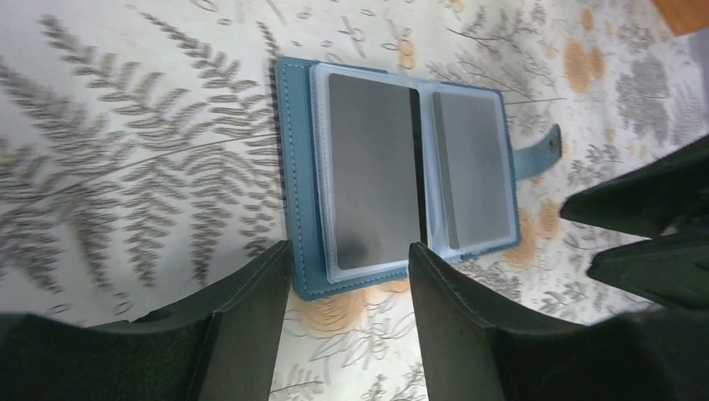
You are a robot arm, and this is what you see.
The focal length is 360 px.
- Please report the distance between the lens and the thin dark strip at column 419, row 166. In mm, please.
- 184 mm.
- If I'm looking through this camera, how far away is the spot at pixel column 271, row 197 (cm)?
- 15.0 cm.
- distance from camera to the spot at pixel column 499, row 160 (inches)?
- 8.7 in.
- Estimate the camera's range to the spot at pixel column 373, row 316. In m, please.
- 0.175 m.
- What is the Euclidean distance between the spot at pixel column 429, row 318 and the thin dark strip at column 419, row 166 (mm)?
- 91 mm.
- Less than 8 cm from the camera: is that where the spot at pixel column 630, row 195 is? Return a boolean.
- False
